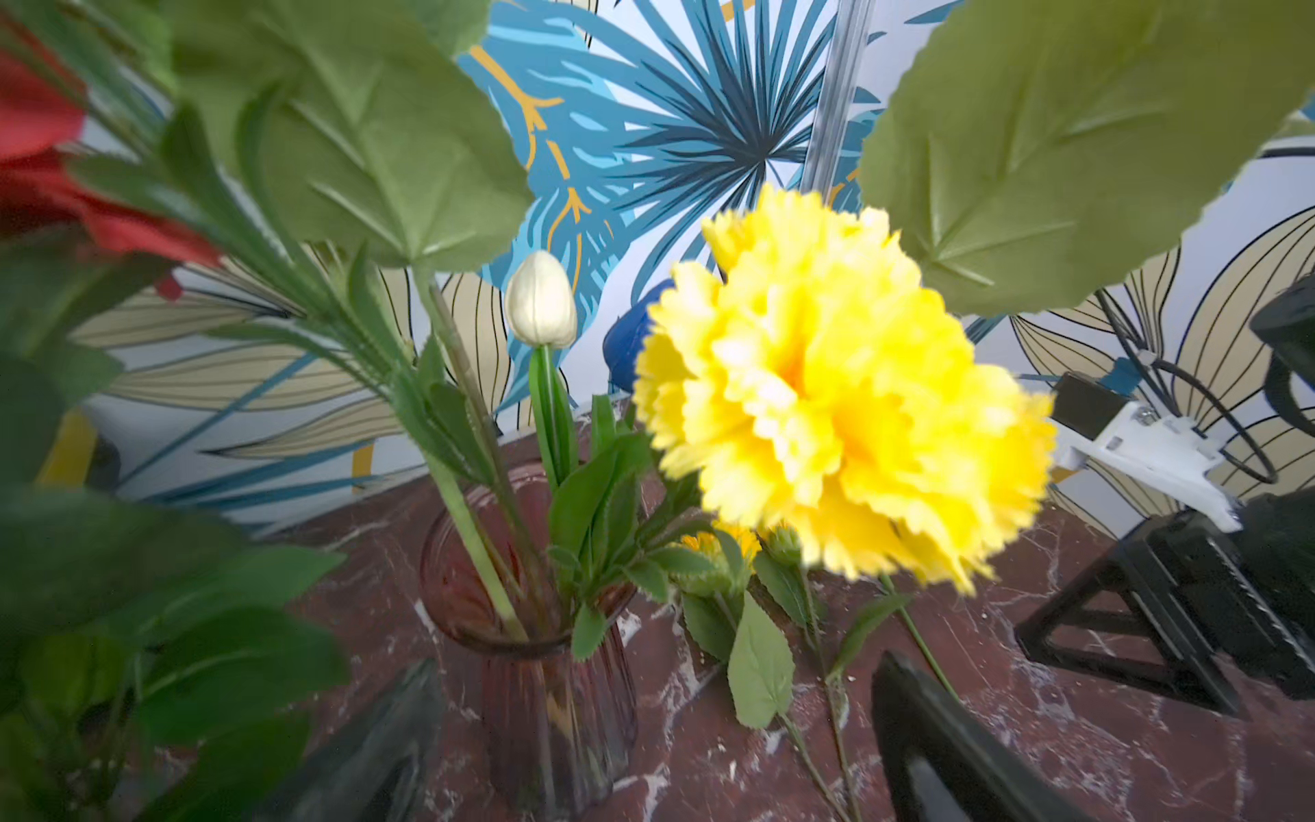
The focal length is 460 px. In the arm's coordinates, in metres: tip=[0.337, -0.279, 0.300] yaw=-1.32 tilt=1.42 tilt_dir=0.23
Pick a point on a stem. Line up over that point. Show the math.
Stem: at (792, 729)
Going straight down, the gripper lands at: (657, 669)
Offset right in the picture ≈ 0.126 m
Offset up in the picture ≈ 0.102 m (as if seen from straight overhead; perspective puts the point's pixel below the landing spot)
Picture right, in the arm's axes = (cos(yaw), sin(yaw)) = (cos(-1.32), sin(-1.32)) = (0.248, -0.969)
Picture up, in the arm's axes = (-sin(yaw), cos(yaw)) = (0.969, 0.248)
Move = offset right × picture right + offset up × picture up = 0.126 × (0.248, -0.969) + 0.102 × (0.969, 0.248) = (0.130, -0.097) m
Target = tip + move = (0.337, -0.279) + (0.130, -0.097) = (0.467, -0.376) m
Distance to move = √(0.130² + (-0.097)²) = 0.162 m
Lined up before the move (within 0.02 m)? 0.162 ≥ 0.02, so no
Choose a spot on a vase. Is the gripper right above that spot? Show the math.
Vase: at (559, 706)
Going straight down, the gripper lands at: (657, 669)
Offset right in the picture ≈ -0.036 m
Offset up in the picture ≈ 0.061 m (as if seen from straight overhead; perspective puts the point's pixel below the landing spot)
Picture right, in the arm's axes = (cos(yaw), sin(yaw)) = (cos(-1.32), sin(-1.32)) = (0.248, -0.969)
Picture up, in the arm's axes = (-sin(yaw), cos(yaw)) = (0.969, 0.248)
Move = offset right × picture right + offset up × picture up = -0.036 × (0.248, -0.969) + 0.061 × (0.969, 0.248) = (0.050, 0.050) m
Target = tip + move = (0.337, -0.279) + (0.050, 0.050) = (0.387, -0.229) m
Distance to move = √(0.050² + 0.050²) = 0.071 m
Lined up (within 0.02 m)? 0.071 ≥ 0.02, so no
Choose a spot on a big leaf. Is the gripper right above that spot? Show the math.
Big leaf: at (394, 169)
Going straight down, the gripper lands at: (657, 669)
Offset right in the picture ≈ -0.074 m
Offset up in the picture ≈ 0.082 m
Picture right, in the arm's axes = (cos(yaw), sin(yaw)) = (cos(-1.32), sin(-1.32)) = (0.248, -0.969)
Picture up, in the arm's axes = (-sin(yaw), cos(yaw)) = (0.969, 0.248)
Move = offset right × picture right + offset up × picture up = -0.074 × (0.248, -0.969) + 0.082 × (0.969, 0.248) = (0.061, 0.092) m
Target = tip + move = (0.337, -0.279) + (0.061, 0.092) = (0.398, -0.187) m
Distance to move = √(0.061² + 0.092²) = 0.110 m
Lined up (within 0.02 m)? 0.110 ≥ 0.02, so no
